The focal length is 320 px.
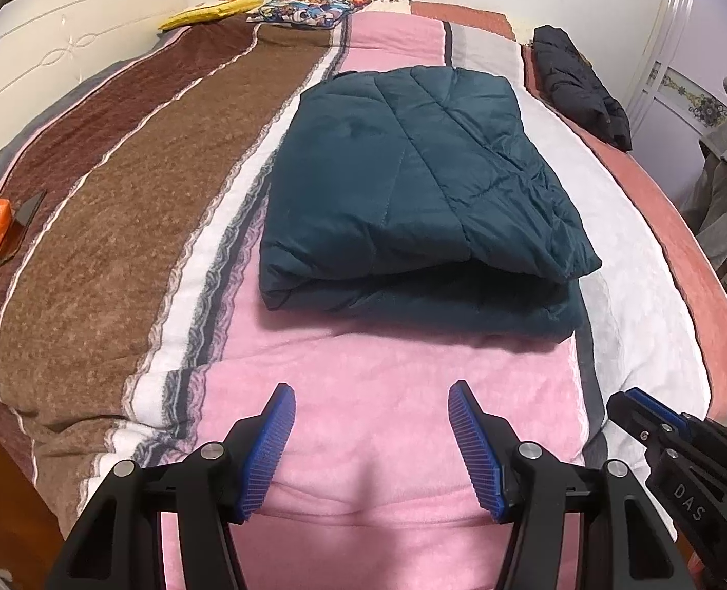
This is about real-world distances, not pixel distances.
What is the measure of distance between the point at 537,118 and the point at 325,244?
79.1 centimetres

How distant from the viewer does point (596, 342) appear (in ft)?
0.909

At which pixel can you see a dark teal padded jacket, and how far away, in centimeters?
(414,201), 18.6 centimeters

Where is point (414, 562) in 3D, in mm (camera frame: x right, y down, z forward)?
(35, 188, 163)

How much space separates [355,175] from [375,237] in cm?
4.8

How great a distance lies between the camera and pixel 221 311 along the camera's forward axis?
0.244 metres

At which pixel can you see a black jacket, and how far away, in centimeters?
(578, 89), 72.4 centimeters

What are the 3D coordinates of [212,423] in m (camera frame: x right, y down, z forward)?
(-0.108, 0.089, 0.194)

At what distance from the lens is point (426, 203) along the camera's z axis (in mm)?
186

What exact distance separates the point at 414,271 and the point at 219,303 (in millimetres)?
160

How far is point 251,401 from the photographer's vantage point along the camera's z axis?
0.677 ft

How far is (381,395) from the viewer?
0.737 feet

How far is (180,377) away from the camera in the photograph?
0.200 meters

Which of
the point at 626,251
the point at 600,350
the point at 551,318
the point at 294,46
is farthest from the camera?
the point at 294,46

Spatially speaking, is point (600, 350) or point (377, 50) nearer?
point (600, 350)

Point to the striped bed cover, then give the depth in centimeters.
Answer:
(115, 192), 30.3 centimeters

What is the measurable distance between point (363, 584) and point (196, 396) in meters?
0.180

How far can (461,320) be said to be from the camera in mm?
230

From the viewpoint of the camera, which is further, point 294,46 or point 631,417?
point 294,46

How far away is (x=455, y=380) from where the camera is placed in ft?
0.785

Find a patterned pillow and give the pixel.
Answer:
(306,10)
